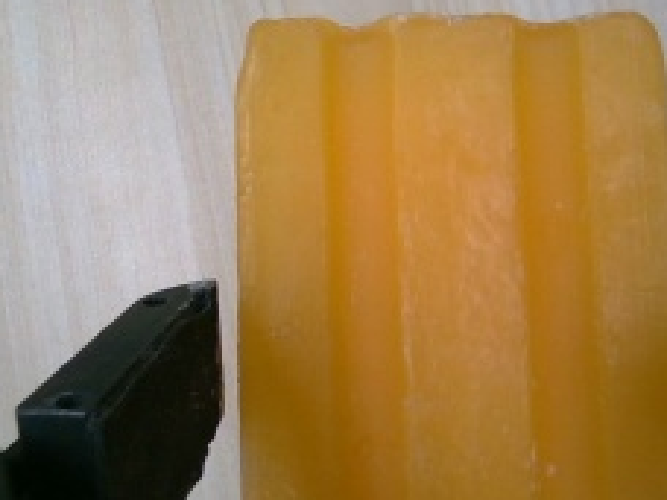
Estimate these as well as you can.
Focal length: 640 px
depth at the spot at (487, 30): 10 centimetres
farther-by the spot at (308, 138) vs the spot at (118, 437): 3 centimetres
the spot at (118, 138) depth value: 20 centimetres
